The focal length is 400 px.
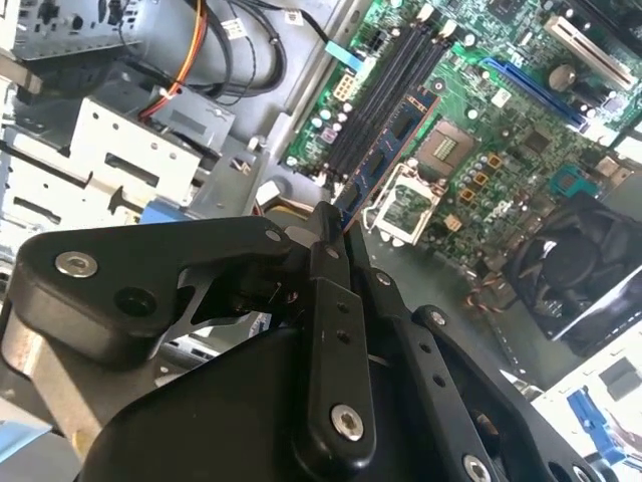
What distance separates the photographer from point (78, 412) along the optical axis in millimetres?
60

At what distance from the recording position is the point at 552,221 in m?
0.329

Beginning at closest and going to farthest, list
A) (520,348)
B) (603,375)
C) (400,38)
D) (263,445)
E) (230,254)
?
(263,445)
(230,254)
(400,38)
(520,348)
(603,375)

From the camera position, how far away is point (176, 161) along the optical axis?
0.206 meters

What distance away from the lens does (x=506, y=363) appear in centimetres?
30.7

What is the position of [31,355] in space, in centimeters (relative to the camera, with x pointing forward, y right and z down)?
(6.7, -4.9, 2.0)

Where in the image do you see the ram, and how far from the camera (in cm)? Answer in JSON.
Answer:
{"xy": [392, 141], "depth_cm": 14.0}

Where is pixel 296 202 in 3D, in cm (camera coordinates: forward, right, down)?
(38.5, -2.3, -3.7)

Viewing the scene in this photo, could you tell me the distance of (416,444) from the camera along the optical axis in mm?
70

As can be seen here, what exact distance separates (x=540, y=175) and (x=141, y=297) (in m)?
0.382

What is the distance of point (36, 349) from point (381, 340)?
0.229 feet

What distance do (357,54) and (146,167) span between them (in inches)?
7.46

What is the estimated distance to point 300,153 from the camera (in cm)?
35.3

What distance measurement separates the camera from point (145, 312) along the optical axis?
69mm

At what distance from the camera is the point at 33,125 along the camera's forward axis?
0.208m

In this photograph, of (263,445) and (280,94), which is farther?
(280,94)

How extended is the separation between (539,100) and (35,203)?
37.0 centimetres

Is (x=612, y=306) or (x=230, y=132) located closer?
(x=612, y=306)
